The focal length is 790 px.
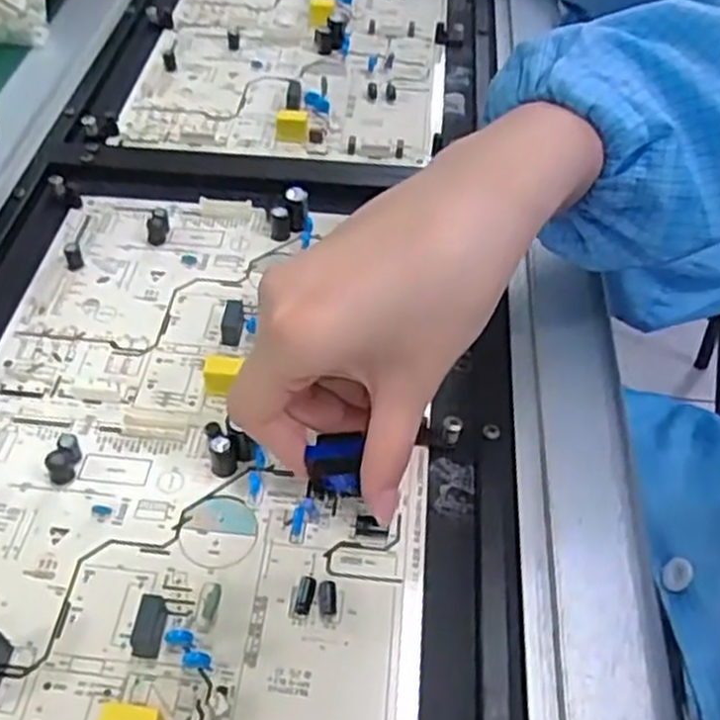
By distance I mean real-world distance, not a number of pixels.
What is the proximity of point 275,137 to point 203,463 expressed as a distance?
23.0 centimetres

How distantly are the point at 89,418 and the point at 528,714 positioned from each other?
20.8cm

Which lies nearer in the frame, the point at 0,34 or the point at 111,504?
the point at 111,504

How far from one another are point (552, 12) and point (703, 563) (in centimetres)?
40.8

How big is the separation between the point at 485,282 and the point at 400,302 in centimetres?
3.0

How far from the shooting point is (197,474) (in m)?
0.321

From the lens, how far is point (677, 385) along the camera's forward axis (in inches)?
52.01

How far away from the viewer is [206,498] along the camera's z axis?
1.032 ft

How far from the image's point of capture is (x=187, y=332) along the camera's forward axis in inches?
14.57

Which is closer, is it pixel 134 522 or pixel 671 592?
pixel 134 522

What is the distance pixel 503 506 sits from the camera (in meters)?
0.314

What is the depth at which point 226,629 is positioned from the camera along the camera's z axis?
28.1 centimetres

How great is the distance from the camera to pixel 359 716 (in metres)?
0.265

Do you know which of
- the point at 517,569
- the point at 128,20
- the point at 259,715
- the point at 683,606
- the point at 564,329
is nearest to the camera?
the point at 259,715

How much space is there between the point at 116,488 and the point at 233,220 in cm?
16.7

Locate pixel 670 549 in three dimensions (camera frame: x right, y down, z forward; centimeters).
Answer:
(18.9, 11.6, 49.3)

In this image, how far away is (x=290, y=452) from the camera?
0.296m

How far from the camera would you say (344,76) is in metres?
0.517

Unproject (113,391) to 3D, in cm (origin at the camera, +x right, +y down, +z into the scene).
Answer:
(-10.9, 1.3, 34.4)

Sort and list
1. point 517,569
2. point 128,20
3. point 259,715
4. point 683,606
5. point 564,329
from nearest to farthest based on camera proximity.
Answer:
point 259,715 → point 517,569 → point 564,329 → point 683,606 → point 128,20

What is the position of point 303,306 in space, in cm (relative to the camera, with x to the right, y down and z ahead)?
(-1.9, -1.8, 25.6)

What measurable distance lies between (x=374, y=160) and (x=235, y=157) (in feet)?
0.268

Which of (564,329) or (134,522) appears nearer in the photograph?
(134,522)
